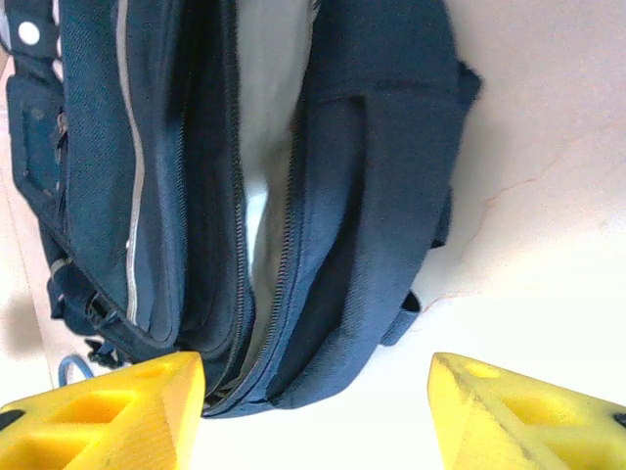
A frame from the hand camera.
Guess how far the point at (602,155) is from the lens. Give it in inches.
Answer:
The point at (602,155) sits about 5.6 inches away.
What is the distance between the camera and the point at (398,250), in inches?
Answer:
The camera is 5.6 inches from the point at (398,250).
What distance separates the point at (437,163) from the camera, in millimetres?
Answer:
About 137 millimetres.
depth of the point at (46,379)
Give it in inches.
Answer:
24.5 inches from the camera.
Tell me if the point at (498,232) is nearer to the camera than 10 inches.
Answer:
Yes
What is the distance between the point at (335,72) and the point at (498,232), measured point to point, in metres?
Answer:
About 0.098 metres apart.
